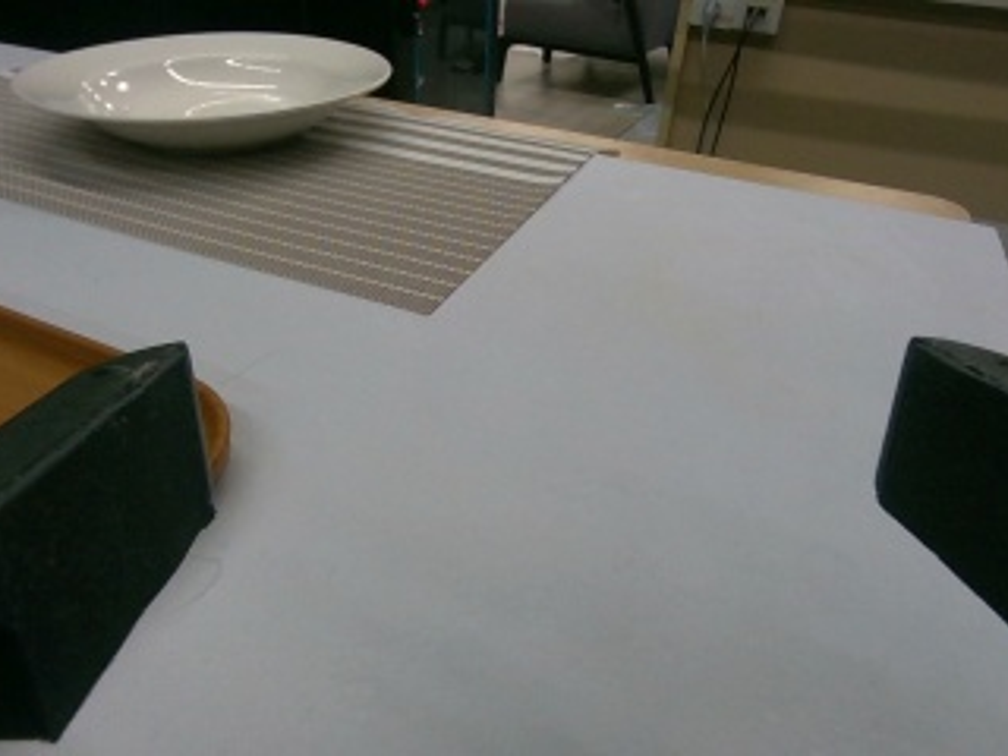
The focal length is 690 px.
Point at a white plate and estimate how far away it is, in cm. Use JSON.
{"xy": [196, 89], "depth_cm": 46.1}
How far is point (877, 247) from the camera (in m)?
0.324
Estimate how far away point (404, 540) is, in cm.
17.5
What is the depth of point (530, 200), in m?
0.352
